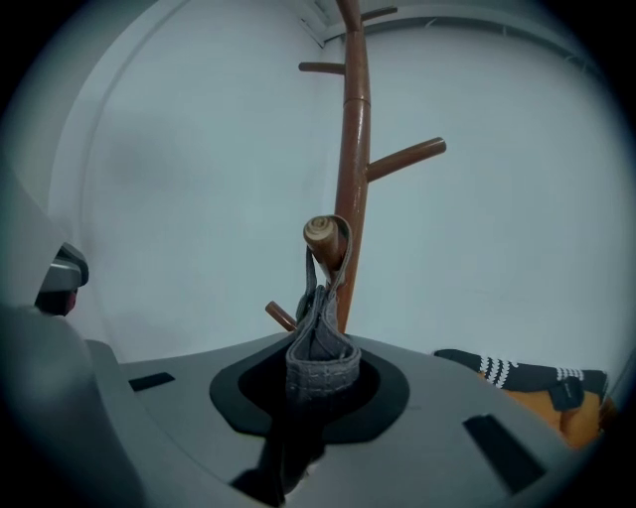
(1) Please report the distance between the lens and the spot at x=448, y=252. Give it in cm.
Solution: 44.8 centimetres
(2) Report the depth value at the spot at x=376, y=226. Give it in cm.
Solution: 59.0 centimetres
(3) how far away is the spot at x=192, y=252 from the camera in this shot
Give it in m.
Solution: 0.428 metres
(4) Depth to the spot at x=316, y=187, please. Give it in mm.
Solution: 724 millimetres
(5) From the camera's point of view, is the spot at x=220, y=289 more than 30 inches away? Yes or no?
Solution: no
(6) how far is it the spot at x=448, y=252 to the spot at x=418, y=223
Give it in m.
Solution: 0.155 metres
